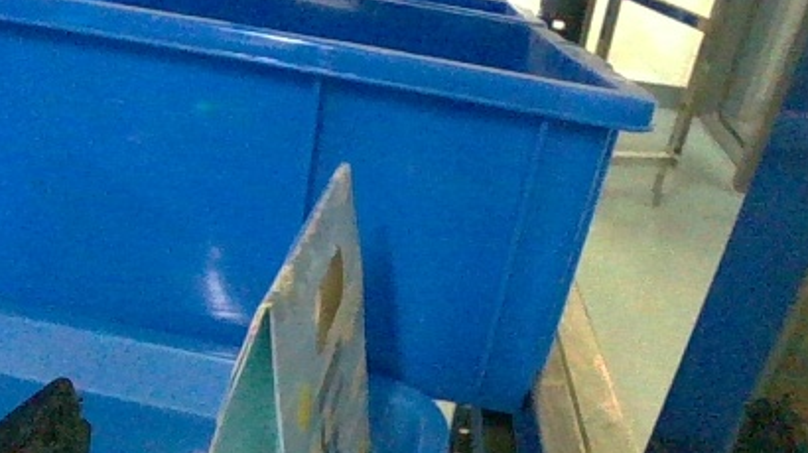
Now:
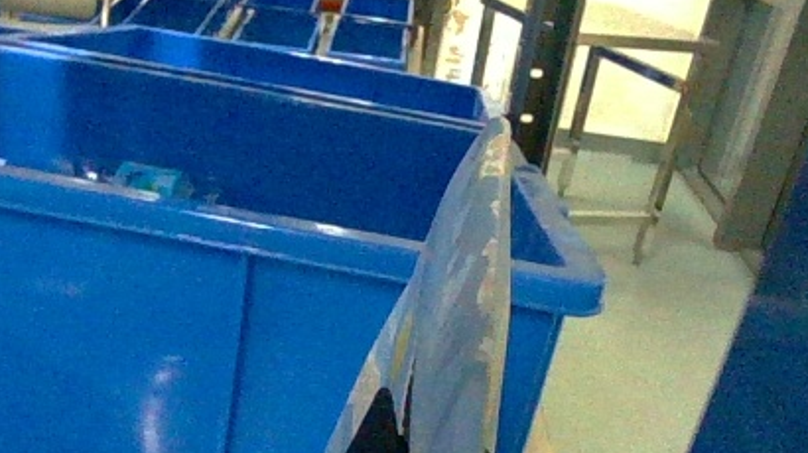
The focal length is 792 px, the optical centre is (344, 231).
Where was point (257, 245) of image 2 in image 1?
[329, 66]
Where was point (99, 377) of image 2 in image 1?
[176, 204]
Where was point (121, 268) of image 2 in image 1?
[199, 96]
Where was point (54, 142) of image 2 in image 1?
hidden
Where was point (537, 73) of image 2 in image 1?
out of view
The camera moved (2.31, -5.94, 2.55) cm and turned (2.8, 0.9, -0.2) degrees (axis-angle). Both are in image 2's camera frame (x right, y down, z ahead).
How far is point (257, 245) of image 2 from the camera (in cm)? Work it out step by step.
Match in image 1: (329, 66)
Lens distortion: small
Without the rotation = (329, 66) rotated by (-2.8, -0.9, 0.2) degrees = (317, 106)
Parallax in y = 106 - 245 = -139 px
Pixels from centre = 106 - 231 = -125 px
Depth = (focal length * move down - pixels from centre * move ahead) / parallax = (792 * (-5.94) - (-125) * 2.55) / (-139) = (-4704.48 - (-318.75)) / (-139) = -4385.73 / (-139) = 31.6 cm
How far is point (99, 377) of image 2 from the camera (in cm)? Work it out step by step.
Match in image 1: (176, 204)
Lens distortion: small
Without the rotation = (176, 204) rotated by (-2.8, -0.9, 0.2) degrees = (163, 242)
Parallax in y = 242 - 377 = -135 px
Pixels from centre = 242 - 231 = 11 px
Depth = (focal length * move down - pixels from centre * move ahead) / parallax = (792 * (-5.94) - 11 * 2.55) / (-135) = (-4704.48 - 28.05) / (-135) = -4732.53 / (-135) = 35.1 cm
